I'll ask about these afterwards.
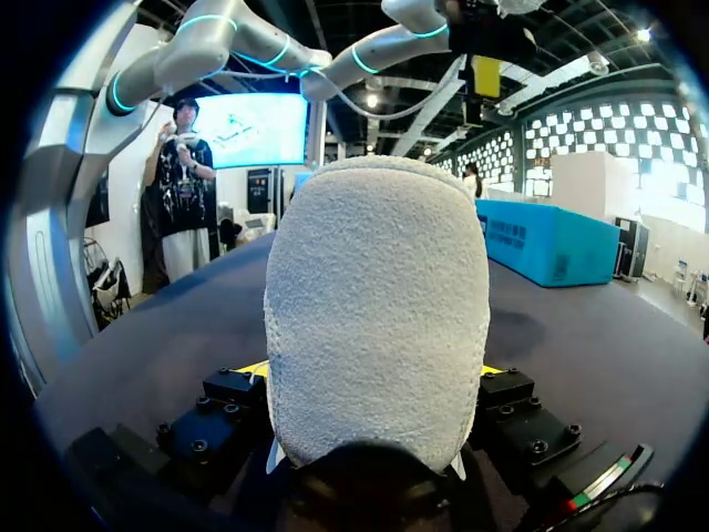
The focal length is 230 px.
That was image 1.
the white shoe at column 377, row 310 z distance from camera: 2 inches
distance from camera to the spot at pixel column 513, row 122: 184 inches
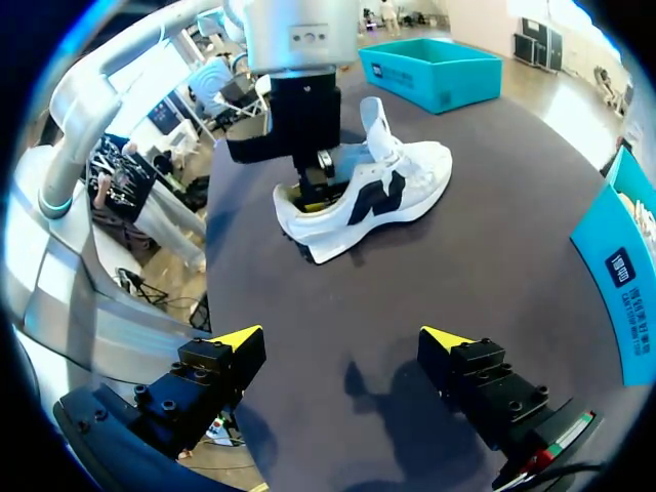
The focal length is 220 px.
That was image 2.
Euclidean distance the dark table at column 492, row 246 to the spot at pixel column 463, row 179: 5 inches
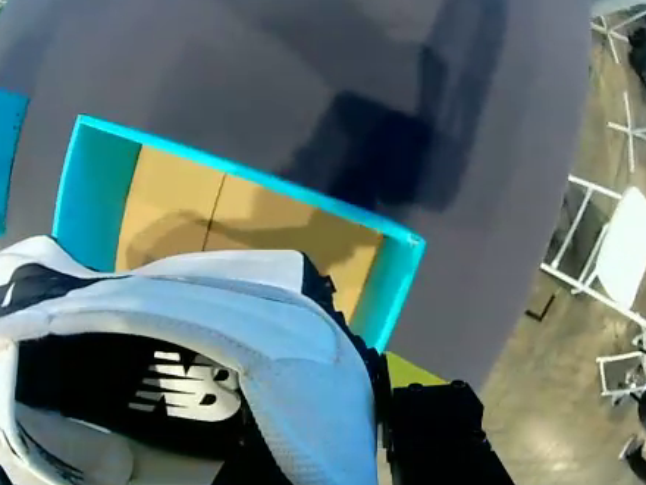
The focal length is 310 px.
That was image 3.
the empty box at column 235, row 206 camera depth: 15 inches
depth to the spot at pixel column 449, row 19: 13 inches
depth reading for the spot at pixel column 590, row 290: 32 inches
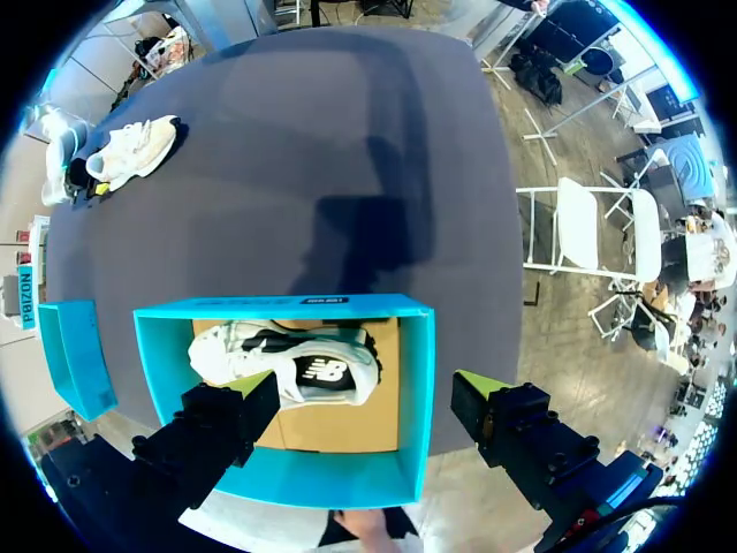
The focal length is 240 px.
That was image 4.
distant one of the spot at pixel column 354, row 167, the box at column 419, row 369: the spot at pixel column 354, row 167
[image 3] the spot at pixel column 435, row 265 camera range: 15 inches
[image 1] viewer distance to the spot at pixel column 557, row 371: 5 inches
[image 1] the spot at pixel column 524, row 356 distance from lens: 6 inches
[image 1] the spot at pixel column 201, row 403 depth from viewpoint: 2 inches
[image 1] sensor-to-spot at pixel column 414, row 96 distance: 196 inches
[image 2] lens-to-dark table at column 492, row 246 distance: 10 inches
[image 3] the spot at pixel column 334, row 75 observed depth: 14 inches
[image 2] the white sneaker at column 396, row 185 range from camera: 11 inches
